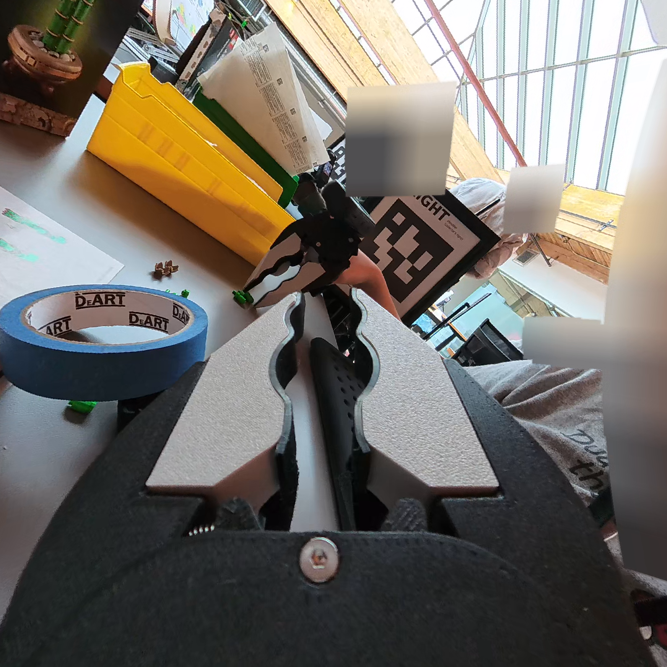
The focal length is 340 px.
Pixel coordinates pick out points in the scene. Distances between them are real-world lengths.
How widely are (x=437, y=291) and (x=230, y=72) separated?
61.5cm

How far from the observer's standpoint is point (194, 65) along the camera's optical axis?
2.980 ft

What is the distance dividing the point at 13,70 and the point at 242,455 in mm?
422

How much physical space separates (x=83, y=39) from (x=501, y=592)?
1.585 ft

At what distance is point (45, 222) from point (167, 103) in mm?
392

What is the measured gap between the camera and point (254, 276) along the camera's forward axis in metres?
0.435

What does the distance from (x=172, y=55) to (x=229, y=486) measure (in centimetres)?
152.6

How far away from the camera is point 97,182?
35.9 cm

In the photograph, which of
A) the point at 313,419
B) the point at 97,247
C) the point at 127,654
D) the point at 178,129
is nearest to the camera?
the point at 127,654

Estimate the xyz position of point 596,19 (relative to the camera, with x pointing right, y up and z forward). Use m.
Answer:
(3.372, 4.029, 4.255)

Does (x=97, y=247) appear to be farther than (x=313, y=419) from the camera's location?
No

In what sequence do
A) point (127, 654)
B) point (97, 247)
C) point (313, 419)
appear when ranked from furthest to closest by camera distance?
point (313, 419) > point (97, 247) > point (127, 654)

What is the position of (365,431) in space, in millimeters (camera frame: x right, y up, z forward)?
(7, -21, 75)

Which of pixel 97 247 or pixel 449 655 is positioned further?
pixel 97 247

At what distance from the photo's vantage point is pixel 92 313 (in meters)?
0.212

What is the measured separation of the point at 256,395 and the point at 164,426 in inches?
0.84

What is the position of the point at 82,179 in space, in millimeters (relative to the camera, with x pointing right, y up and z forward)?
(-259, 160, 342)

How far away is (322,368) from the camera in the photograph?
431 millimetres

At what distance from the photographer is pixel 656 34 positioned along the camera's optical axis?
5.594 feet

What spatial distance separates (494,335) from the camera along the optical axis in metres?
1.851

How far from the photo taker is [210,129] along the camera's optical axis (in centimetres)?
56.4

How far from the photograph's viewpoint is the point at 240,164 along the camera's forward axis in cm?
60.9

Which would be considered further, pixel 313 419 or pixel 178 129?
pixel 178 129
